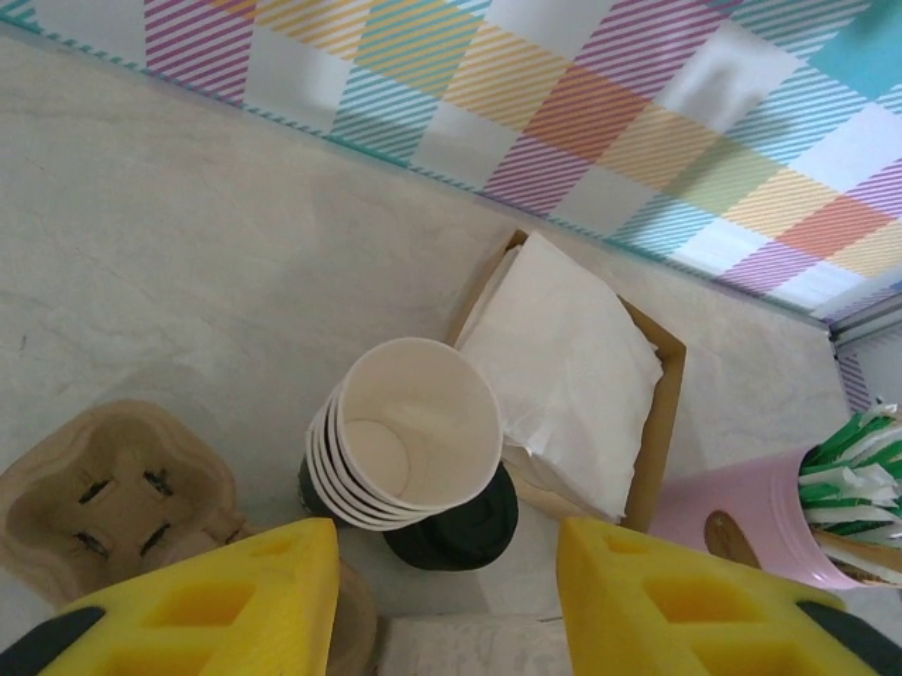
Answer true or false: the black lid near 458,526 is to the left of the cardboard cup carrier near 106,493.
false
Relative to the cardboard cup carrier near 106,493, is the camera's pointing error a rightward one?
yes
